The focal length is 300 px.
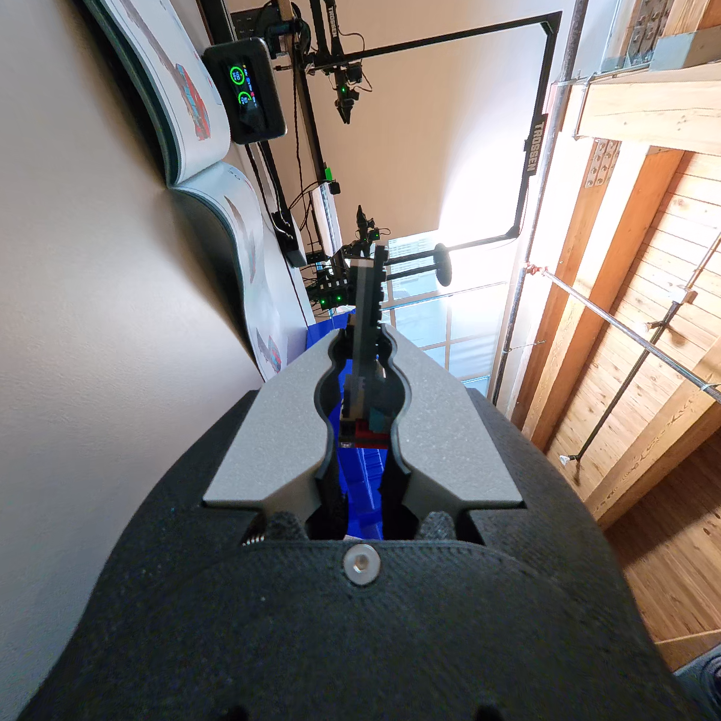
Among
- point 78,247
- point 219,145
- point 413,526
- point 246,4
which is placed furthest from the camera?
point 246,4

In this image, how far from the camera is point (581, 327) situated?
307.2 cm

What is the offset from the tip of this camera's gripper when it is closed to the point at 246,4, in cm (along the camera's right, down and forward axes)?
(-65.4, -202.8, 158.4)

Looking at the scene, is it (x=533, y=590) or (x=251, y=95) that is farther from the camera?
(x=251, y=95)

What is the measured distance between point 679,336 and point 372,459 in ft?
10.475

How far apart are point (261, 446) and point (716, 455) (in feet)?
12.065

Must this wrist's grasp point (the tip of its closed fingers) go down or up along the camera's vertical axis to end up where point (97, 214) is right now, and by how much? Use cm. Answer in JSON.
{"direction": "up", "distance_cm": 3.3}

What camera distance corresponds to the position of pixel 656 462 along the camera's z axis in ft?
8.325

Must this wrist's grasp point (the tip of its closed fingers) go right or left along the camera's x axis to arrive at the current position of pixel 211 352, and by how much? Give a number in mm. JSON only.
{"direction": "left", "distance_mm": 80}

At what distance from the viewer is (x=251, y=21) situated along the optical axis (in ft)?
3.733

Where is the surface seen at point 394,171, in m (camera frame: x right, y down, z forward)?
(0.277, -1.520, 2.436)

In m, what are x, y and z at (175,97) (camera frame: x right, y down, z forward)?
(-0.092, -0.131, 0.151)

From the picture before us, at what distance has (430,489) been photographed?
67 millimetres

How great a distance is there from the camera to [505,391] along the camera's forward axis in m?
4.594

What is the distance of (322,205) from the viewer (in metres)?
1.376

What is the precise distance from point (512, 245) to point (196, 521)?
360.2 cm

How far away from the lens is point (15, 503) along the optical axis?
0.202 ft

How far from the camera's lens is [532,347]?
3829 millimetres

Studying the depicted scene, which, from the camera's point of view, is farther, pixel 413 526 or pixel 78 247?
pixel 413 526

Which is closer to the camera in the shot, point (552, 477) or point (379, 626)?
point (379, 626)

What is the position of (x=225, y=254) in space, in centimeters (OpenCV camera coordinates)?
(-9.8, -7.6, 21.9)

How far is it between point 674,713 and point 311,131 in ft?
5.426

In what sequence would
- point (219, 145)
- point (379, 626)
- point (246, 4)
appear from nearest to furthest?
point (379, 626), point (219, 145), point (246, 4)

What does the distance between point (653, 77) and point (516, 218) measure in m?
1.096

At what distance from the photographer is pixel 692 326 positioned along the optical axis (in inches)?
91.00

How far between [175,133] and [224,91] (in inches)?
8.73

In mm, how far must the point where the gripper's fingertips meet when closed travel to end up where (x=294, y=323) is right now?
326
